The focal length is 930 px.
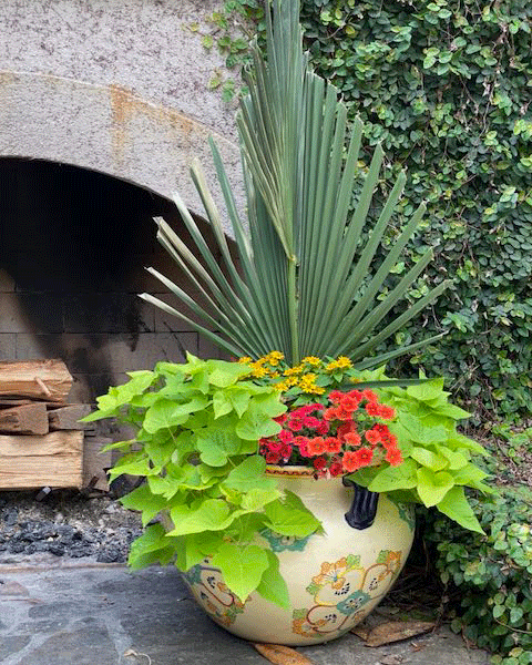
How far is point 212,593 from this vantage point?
255cm

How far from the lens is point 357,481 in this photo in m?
2.48

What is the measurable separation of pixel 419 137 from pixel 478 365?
0.84 metres

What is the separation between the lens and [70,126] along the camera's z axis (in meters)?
3.22

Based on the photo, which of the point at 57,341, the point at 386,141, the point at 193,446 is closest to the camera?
the point at 193,446

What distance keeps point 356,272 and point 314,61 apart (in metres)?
0.96

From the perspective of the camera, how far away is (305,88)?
9.25 ft

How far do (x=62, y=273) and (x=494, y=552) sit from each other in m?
2.40

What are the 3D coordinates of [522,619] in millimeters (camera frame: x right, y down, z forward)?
(706, 788, 2566)

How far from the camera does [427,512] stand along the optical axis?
2.92 meters

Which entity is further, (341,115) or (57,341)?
(57,341)

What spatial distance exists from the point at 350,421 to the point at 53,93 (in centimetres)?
159

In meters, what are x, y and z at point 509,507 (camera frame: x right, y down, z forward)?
(0.72, 0.51, 2.75)

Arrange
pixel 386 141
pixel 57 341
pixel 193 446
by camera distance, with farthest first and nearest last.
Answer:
1. pixel 57 341
2. pixel 386 141
3. pixel 193 446

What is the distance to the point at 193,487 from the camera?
2.36 meters

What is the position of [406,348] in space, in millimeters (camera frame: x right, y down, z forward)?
(411, 47, 2734)

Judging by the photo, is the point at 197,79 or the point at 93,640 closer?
the point at 93,640

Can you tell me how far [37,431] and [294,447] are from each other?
1.54 meters

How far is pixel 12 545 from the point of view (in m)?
3.63

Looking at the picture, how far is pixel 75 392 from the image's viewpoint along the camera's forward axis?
4.21m

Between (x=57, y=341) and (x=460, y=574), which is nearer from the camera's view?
(x=460, y=574)

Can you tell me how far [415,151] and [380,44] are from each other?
1.26 ft

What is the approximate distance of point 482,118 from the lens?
3299 millimetres
